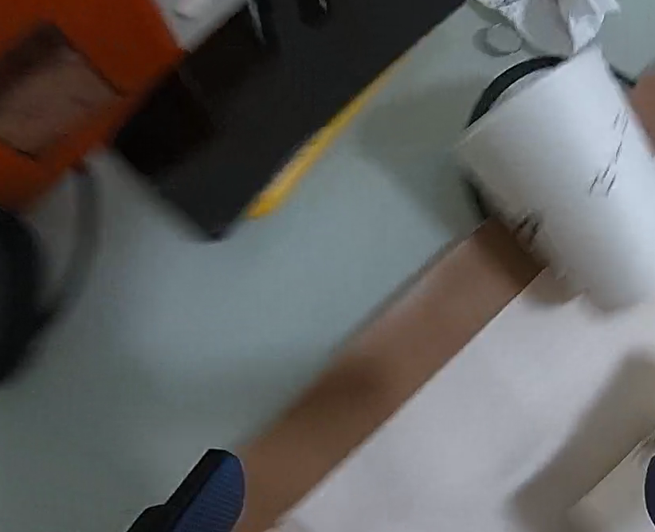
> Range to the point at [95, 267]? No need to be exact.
9 in
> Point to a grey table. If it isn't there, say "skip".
[41, 447]
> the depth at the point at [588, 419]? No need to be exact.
9 in
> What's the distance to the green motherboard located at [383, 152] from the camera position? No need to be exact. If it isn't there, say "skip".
skip
